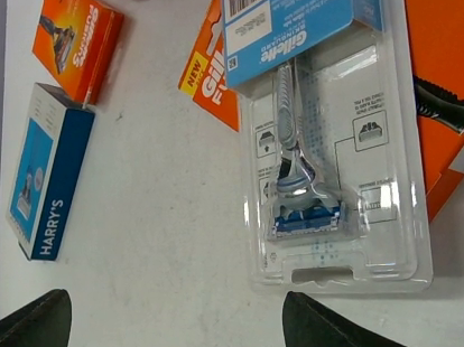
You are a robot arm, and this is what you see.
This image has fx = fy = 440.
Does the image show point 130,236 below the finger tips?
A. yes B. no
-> B
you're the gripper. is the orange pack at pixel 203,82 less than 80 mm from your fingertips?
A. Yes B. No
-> B
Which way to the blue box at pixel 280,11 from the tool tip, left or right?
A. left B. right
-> B
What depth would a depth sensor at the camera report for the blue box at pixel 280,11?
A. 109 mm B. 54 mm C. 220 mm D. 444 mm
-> C
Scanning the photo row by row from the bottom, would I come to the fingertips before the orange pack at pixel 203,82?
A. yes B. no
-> A
